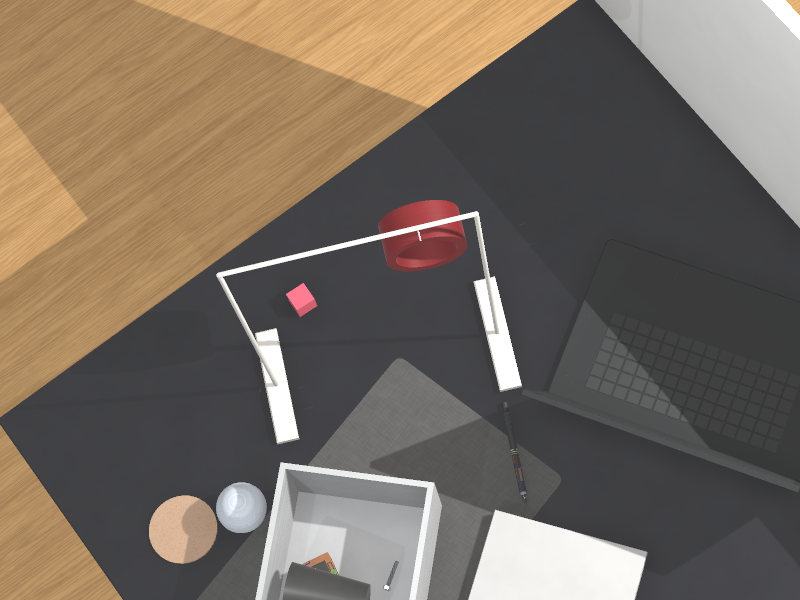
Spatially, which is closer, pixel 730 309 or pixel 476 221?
pixel 476 221

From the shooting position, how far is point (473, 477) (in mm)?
2796

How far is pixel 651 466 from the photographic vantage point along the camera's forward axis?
2777 millimetres

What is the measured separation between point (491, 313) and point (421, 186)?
21.8cm

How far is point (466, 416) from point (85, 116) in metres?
1.285

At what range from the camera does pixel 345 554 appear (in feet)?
9.105

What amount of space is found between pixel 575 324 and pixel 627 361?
0.286 feet

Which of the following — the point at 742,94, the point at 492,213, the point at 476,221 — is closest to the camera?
the point at 476,221

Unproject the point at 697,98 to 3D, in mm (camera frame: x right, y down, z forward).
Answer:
(408, -276, 2894)

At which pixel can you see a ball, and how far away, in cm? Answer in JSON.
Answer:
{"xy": [241, 507], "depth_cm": 274.6}

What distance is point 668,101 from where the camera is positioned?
294.9cm

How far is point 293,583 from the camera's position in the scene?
266.2 centimetres

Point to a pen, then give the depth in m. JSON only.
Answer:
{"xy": [514, 450], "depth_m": 2.793}

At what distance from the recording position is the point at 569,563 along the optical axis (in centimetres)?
272.4

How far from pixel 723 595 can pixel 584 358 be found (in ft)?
1.192

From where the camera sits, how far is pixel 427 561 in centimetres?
270.2

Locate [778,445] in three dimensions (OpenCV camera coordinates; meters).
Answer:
(0.495, 0.190, 2.757)

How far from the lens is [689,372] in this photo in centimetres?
280.1
